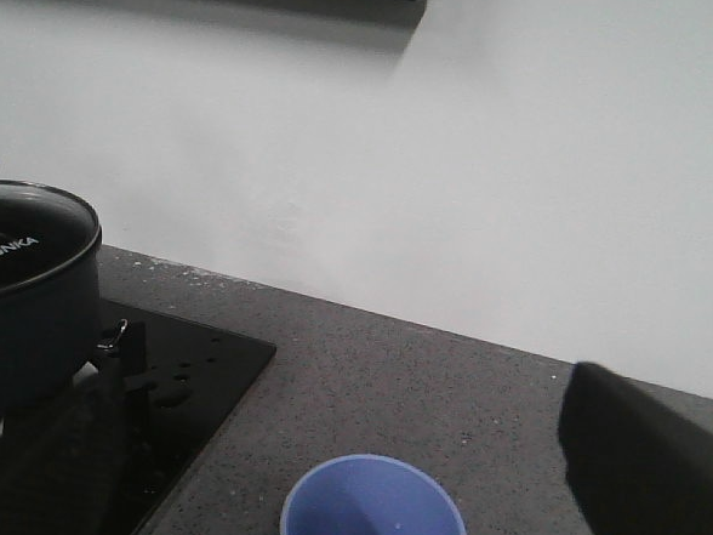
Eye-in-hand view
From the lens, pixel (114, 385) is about 114 mm away.
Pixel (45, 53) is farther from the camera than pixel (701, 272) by 79 mm.
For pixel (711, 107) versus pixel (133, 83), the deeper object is pixel (133, 83).
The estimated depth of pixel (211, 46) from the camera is 548 mm.
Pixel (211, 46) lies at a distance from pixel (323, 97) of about 116 mm.
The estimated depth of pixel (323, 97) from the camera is 539 mm.
